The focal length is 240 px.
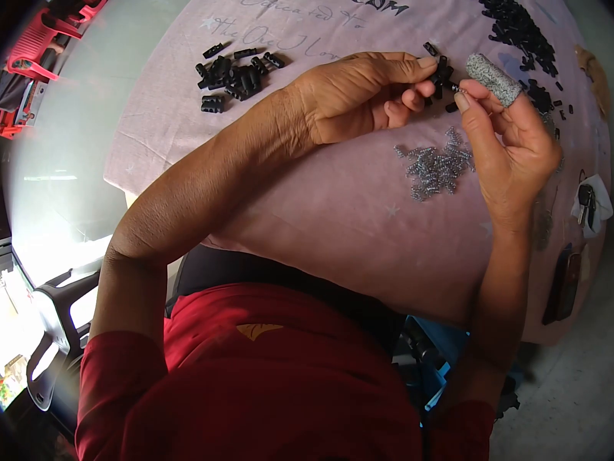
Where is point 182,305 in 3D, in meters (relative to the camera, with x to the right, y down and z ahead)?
(-0.181, 0.106, 0.297)

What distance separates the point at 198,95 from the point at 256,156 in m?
0.124

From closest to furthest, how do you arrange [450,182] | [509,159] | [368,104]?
[509,159] → [368,104] → [450,182]

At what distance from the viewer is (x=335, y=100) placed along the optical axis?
148 mm

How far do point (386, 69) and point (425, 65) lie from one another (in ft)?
0.115

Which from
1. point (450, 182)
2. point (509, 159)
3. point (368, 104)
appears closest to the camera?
point (509, 159)

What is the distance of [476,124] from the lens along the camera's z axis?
12.6cm

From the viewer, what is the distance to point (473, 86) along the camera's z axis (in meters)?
0.121

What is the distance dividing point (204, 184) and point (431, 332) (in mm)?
609

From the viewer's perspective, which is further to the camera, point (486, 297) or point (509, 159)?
point (486, 297)

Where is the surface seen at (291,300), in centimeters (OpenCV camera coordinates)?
(-2.1, 9.2, 30.6)

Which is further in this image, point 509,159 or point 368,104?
point 368,104

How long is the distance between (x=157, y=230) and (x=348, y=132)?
17.8 centimetres

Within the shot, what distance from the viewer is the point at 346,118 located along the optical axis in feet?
0.562

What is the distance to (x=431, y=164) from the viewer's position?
211 millimetres

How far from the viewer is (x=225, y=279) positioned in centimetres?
32.9

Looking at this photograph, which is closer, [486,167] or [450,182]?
[486,167]

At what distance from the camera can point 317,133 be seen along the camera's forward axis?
0.562 ft

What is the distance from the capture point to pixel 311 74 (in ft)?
0.471

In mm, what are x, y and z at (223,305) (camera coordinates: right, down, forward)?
(-108, 94, 282)

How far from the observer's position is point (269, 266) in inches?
13.26

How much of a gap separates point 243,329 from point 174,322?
5.94 inches

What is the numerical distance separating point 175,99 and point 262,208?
165 mm
